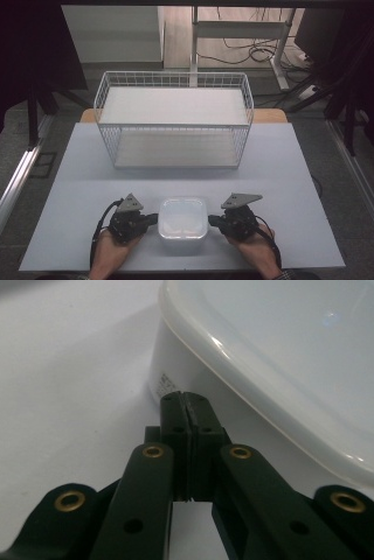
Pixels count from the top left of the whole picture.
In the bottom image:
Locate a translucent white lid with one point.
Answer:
(292, 356)

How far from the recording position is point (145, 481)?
0.207 ft

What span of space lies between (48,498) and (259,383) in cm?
6.9

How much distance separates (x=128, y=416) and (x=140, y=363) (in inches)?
1.53

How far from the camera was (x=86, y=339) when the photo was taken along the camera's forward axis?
5.94 inches

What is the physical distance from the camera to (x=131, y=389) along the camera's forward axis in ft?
0.471

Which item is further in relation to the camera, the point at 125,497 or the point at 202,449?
the point at 202,449

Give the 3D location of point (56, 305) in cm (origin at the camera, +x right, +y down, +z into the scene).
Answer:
(-8.5, -7.5, 15.7)

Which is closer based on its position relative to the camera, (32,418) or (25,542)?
(25,542)

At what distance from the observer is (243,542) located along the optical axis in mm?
65

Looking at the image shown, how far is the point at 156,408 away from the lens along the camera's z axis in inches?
5.60

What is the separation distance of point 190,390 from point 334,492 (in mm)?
60

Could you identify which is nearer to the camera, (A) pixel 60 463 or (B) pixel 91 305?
(A) pixel 60 463

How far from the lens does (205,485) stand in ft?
0.274

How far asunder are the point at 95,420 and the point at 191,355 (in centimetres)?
6.1

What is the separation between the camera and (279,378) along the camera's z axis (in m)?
0.086

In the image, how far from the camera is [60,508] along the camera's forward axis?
0.180 ft

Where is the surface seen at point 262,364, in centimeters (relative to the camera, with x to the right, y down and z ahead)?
(2.5, -1.8, 8.7)
